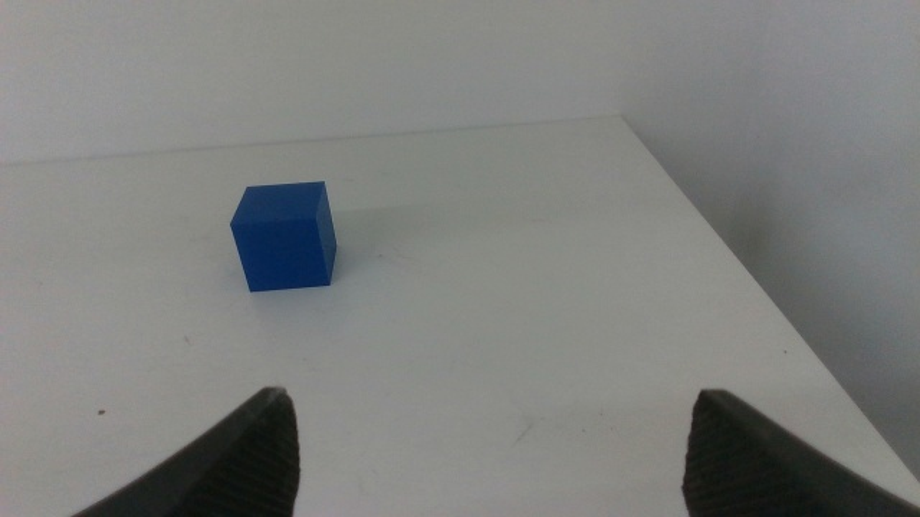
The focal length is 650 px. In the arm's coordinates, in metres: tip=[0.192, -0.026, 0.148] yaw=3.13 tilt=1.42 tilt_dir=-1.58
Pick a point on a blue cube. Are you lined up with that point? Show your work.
Blue cube: at (285, 236)
Going straight down, the gripper lands: below the image
Offset right in the image ≈ -0.116 m
Offset up in the image ≈ 0.261 m
Image right, in the arm's axes = (cos(yaw), sin(yaw)) = (cos(3.13), sin(3.13)) = (-1.000, 0.012)
Image up, in the arm's axes = (-sin(yaw), cos(yaw)) = (-0.012, -1.000)
Move = offset right × image right + offset up × image up = -0.116 × (-1.000, 0.012) + 0.261 × (-0.012, -1.000) = (0.113, -0.262) m
Target = tip + move = (0.192, -0.026) + (0.113, -0.262) = (0.305, -0.288) m
Distance to move = √(0.113² + (-0.262)²) = 0.285 m
Lined up (within 0.02 m)? 0.285 ≥ 0.02, so no
